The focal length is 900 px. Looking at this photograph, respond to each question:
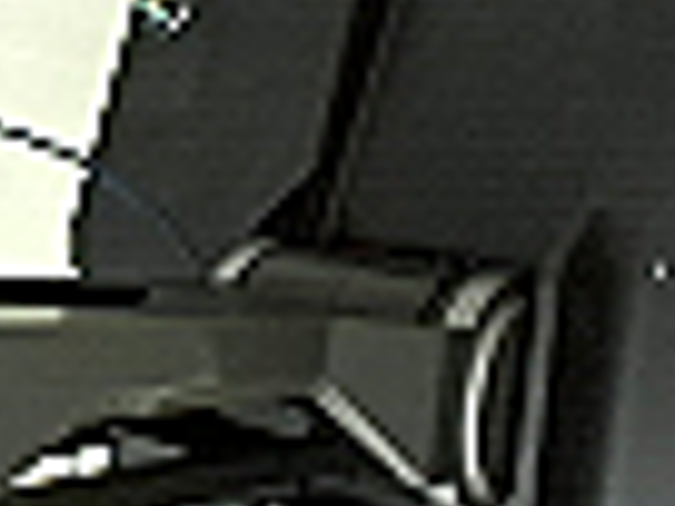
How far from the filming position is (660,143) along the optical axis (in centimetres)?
46.4

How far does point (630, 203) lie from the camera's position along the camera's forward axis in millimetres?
467

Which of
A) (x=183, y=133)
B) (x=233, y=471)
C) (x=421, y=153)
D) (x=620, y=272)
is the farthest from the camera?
(x=183, y=133)

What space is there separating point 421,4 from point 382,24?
3.2 centimetres

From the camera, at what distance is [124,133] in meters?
0.720

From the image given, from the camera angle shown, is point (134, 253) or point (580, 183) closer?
point (580, 183)

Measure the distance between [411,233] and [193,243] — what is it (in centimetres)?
16.4

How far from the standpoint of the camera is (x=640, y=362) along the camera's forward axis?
0.453m

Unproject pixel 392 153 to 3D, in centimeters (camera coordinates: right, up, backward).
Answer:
(3.8, 6.8, -60.9)

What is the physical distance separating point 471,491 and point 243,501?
0.391 feet

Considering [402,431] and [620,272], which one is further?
[620,272]

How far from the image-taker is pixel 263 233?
591 mm

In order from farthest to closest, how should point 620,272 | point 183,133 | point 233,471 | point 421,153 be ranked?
point 183,133 → point 421,153 → point 620,272 → point 233,471

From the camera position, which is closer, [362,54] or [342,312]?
[342,312]

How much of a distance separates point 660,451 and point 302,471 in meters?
0.182

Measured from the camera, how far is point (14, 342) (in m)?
0.246

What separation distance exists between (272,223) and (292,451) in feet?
0.764

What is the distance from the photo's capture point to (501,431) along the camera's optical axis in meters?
0.441

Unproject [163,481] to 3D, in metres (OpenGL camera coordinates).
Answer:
(-0.061, -0.081, -0.337)

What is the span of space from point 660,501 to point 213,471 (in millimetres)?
224

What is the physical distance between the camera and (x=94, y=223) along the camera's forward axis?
0.720 meters

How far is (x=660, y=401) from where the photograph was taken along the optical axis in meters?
0.445

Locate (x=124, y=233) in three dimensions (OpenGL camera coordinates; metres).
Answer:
(-0.160, 0.017, -0.697)
